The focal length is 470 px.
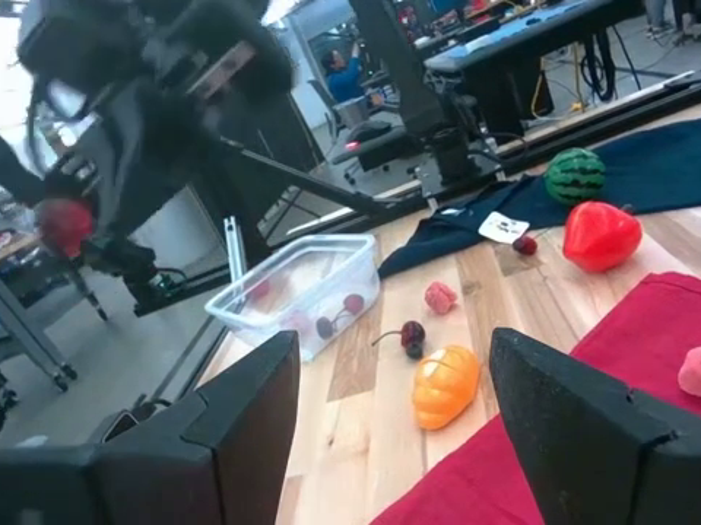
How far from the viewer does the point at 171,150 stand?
0.880 feet

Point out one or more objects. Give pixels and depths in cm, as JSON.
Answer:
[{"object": "dark blue cloth", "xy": [671, 162], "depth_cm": 52.3}]

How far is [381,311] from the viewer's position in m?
0.52

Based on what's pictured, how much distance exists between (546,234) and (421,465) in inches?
12.13

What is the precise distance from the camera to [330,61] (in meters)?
4.22

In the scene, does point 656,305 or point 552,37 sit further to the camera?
point 552,37

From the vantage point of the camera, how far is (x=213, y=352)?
0.61 meters

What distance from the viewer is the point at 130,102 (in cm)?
25.5

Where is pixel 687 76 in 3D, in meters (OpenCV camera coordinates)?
(0.506, -0.280, 0.712)

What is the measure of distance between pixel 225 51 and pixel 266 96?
32 millimetres

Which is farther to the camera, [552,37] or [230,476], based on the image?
[552,37]

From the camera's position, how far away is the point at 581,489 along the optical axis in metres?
0.07

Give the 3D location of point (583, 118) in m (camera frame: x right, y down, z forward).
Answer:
(0.361, -0.223, 0.737)

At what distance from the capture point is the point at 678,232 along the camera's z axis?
41.6 centimetres

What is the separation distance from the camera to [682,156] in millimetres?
524

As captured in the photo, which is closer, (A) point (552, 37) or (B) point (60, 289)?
(A) point (552, 37)

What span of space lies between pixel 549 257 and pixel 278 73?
33.1 centimetres

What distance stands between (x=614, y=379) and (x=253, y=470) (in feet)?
0.20
